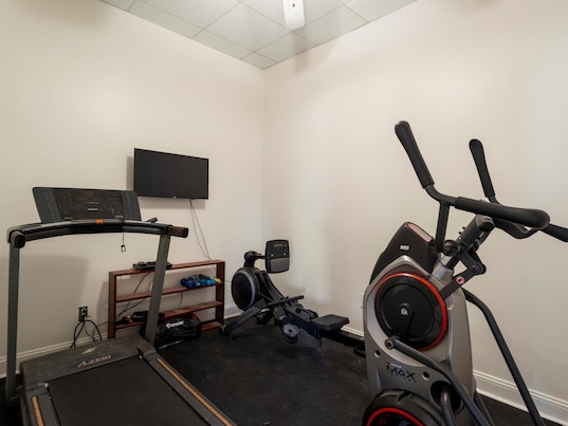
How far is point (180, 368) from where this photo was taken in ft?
8.62

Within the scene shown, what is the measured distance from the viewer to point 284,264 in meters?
3.36

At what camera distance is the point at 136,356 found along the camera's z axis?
2.45 m

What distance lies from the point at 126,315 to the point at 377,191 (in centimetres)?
271

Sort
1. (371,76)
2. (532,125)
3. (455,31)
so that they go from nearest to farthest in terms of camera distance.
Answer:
(532,125) → (455,31) → (371,76)

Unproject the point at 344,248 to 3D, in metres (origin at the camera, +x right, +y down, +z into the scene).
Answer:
(0.63, 0.37, 3.27)

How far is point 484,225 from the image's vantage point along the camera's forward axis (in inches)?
51.6

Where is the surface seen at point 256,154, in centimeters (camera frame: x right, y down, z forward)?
(-36, -77, 421)

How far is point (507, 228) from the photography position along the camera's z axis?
140 cm

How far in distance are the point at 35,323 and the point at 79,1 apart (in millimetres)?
2764

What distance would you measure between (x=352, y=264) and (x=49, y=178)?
9.22 feet

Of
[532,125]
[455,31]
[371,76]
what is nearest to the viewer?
[532,125]

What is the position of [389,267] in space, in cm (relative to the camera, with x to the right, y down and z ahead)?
(55, 29, 164)

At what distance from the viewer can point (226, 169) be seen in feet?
12.8

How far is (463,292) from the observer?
1553 millimetres

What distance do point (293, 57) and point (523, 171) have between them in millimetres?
2797

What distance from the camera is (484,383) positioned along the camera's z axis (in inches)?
92.3

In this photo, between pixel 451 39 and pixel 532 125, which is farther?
pixel 451 39

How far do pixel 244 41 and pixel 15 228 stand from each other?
280cm

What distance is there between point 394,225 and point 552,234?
145 centimetres

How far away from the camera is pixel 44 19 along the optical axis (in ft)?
8.68

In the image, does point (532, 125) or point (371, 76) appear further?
point (371, 76)

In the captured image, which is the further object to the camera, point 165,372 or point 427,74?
point 427,74
